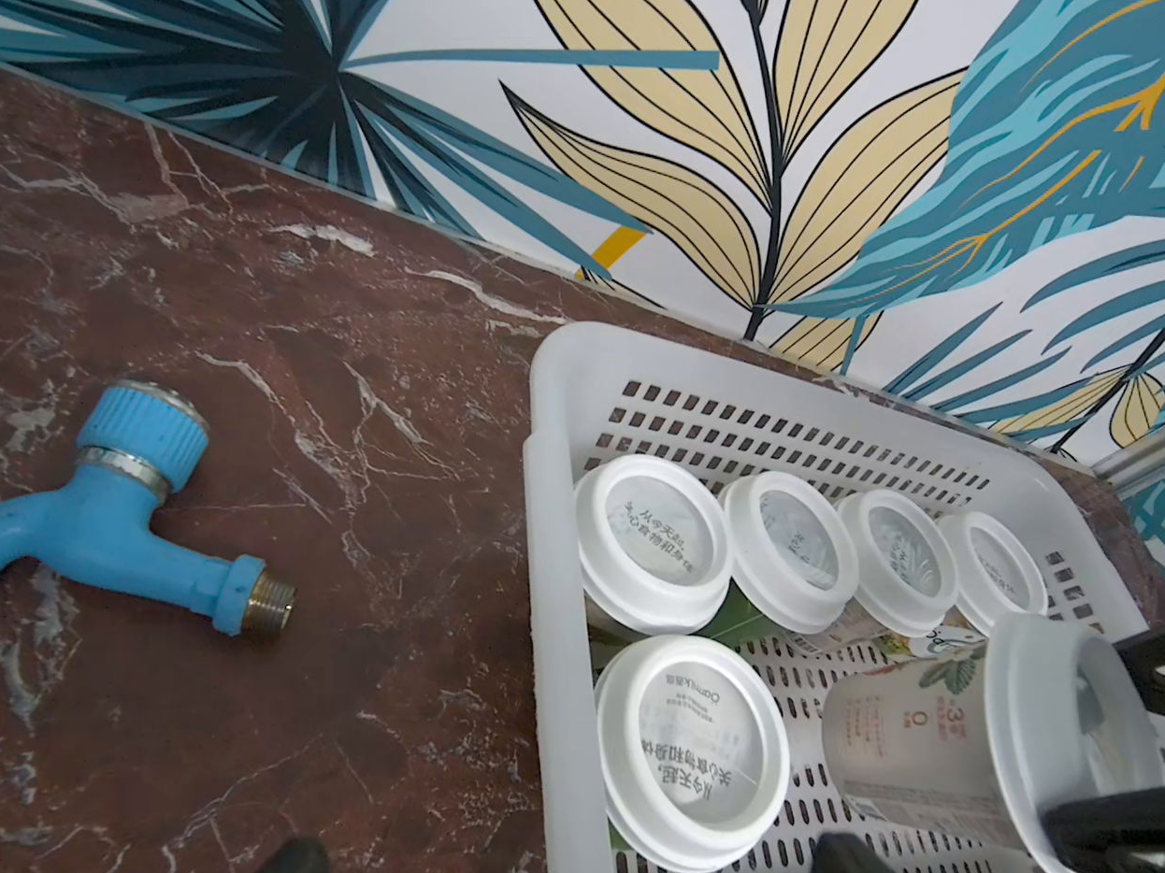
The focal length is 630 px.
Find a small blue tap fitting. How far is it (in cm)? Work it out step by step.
Position in the image: (143, 439)
Edge pixels: (106, 588), (143, 383)
Size in the image = √((143 - 106)² + (588 - 383)²) = 208 px
True size ≈ 7.0 cm
Distance = focal length · true size / size in the image = 630 · 7.0 / 208 = 21.2 cm
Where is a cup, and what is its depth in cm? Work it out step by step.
Position in the image: (985, 735)
Edge pixels: (961, 837), (1040, 616)
Size in the image = √((1040 - 961)² + (837 - 616)²) = 235 px
True size ≈ 6.8 cm
Distance = focal length · true size / size in the image = 630 · 6.8 / 235 = 18.2 cm
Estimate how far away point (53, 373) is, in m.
0.26
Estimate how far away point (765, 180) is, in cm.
43.7
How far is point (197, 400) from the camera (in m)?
0.28
